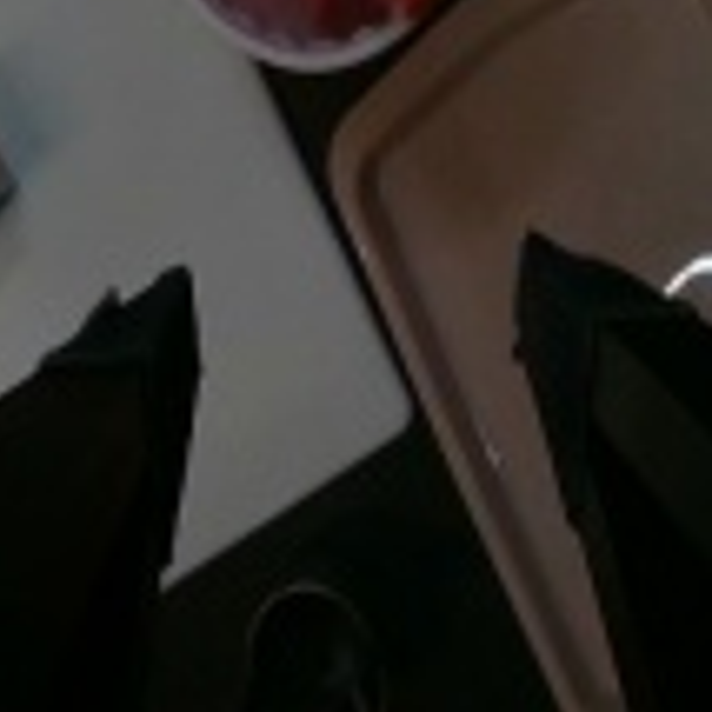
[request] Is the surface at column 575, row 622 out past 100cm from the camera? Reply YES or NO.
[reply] NO
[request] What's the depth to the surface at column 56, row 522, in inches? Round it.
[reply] roughly 3in
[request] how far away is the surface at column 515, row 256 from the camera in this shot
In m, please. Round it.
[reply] roughly 0.39m
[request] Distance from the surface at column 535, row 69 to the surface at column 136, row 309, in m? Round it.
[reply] roughly 0.27m
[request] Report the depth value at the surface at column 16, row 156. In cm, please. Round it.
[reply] roughly 42cm
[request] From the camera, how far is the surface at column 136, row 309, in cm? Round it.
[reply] roughly 13cm
